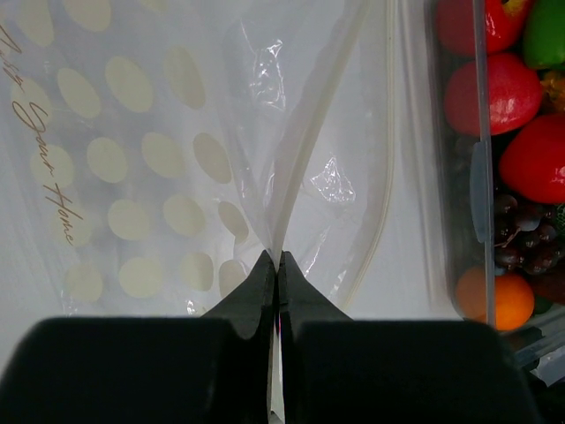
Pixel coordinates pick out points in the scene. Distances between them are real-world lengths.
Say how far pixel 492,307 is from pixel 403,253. Roughly 102 millimetres.
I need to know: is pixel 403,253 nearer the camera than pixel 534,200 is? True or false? False.
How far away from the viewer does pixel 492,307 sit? Roughly 341 millimetres.
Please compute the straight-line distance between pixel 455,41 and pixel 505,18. Roughly 39 millimetres.
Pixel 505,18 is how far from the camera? Roughly 287 millimetres.
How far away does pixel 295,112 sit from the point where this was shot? Roughly 308 millimetres.
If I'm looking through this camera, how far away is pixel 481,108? Roughly 283 millimetres.
